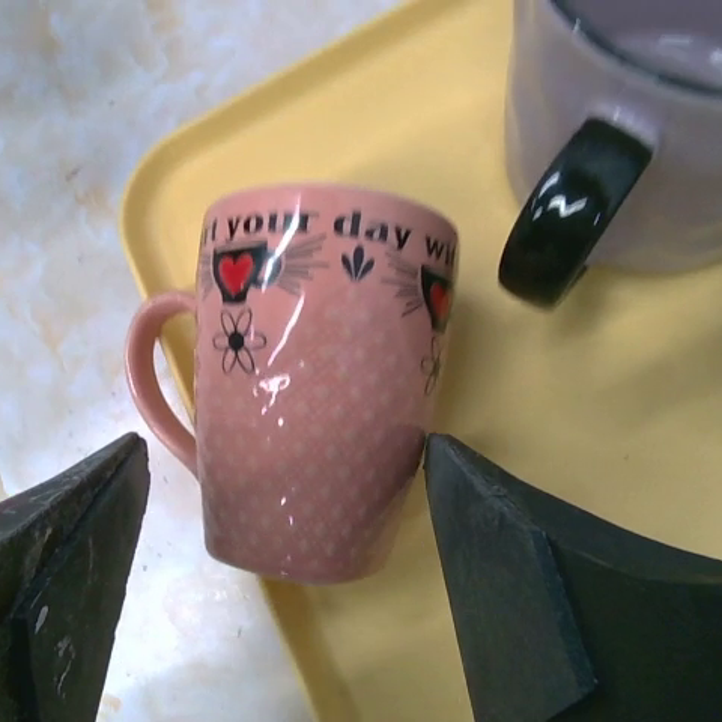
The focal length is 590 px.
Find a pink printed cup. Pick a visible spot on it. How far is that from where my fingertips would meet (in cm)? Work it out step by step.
Where the fingertips would meet: pixel (288, 446), depth ≈ 14.9 cm
Pink printed cup: pixel (322, 300), depth ≈ 12.8 cm
Ahead = object depth - fingertip depth = 12.8 - 14.9 = -2.1 cm
Right of the fingertips ≈ 0.8 cm
Down from the fingertips ≈ -3.4 cm
Distance = sqrt(ahead^2 + right^2 + down^2) = sqrt((-2.1)^2 + 0.8^2 + (-3.4)^2) = 4.1 cm
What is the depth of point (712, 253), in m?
0.162
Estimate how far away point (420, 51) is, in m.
0.211
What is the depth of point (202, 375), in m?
0.143
